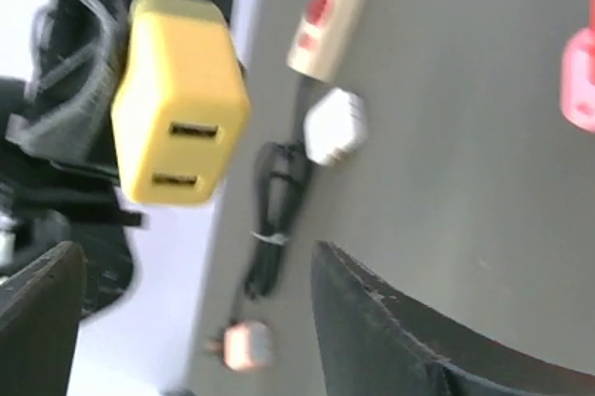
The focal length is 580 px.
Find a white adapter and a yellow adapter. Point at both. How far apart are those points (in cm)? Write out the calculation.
White adapter: pixel (335, 124), depth ≈ 53.9 cm
Yellow adapter: pixel (180, 109), depth ≈ 13.6 cm
Difference across the image ≈ 12.6 cm
Depth difference = 53.9 − 13.6 = 40.3 cm
Total distance = √(difference across the image² + depth difference²) = √(12.6² + 40.3²) = 42.2 cm
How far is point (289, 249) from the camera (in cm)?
59.5
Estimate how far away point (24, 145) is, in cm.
21.5
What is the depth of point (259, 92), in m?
0.741
